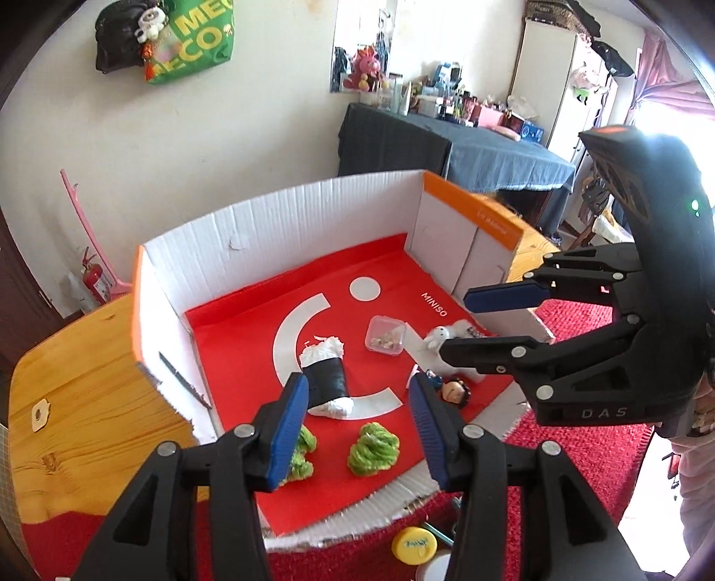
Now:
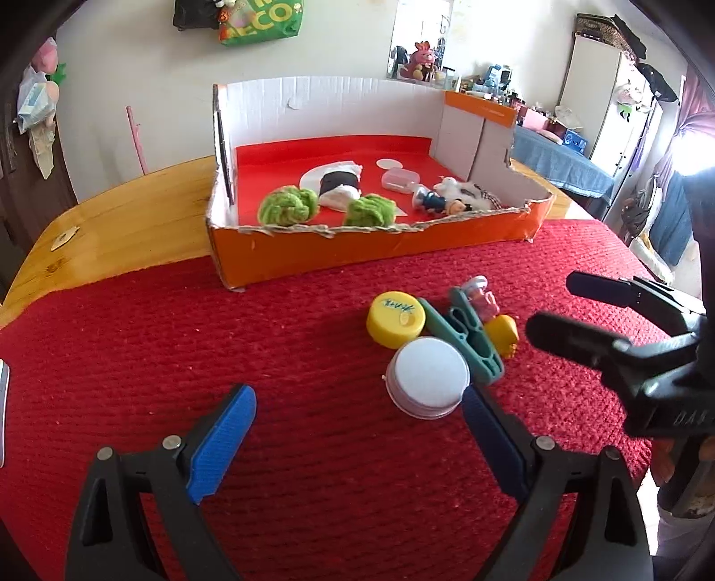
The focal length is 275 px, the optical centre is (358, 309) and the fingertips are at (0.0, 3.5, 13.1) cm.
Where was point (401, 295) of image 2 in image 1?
[417, 532]
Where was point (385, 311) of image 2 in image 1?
[407, 550]
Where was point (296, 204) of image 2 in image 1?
[298, 463]
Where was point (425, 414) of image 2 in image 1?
out of view
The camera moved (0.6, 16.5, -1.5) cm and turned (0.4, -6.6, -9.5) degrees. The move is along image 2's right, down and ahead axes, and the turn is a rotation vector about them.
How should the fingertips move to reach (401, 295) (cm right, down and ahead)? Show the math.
Same point in image 1: (417, 532)
Lens distortion: too large to triangulate
Estimated depth: about 15.0 cm
Right of the camera = (x - centre x) * depth / focal length = (401 - 358) * 15.0 / 275 = 2.3 cm
Down from the camera = (y - centre y) * depth / focal length = (295 - 309) * 15.0 / 275 = -0.8 cm
From the fingertips = (right, down, depth) - fingertips = (2.3, -0.8, 15.0) - (0.0, 3.5, 13.1) = (2.3, -4.3, 1.9) cm
Would closing now pinch that exact spot? no
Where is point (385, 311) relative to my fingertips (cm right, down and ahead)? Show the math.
Same point in image 1: (407, 550)
Lens distortion: too large to triangulate
Estimated depth: about 14.2 cm
Right of the camera = (x - centre x) * depth / focal length = (385 - 358) * 14.2 / 275 = 1.4 cm
Down from the camera = (y - centre y) * depth / focal length = (311 - 309) * 14.2 / 275 = 0.1 cm
From the fingertips = (right, down, depth) - fingertips = (1.4, 0.1, 14.2) - (0.0, 3.5, 13.1) = (1.4, -3.4, 1.1) cm
Would closing now pinch that exact spot? no
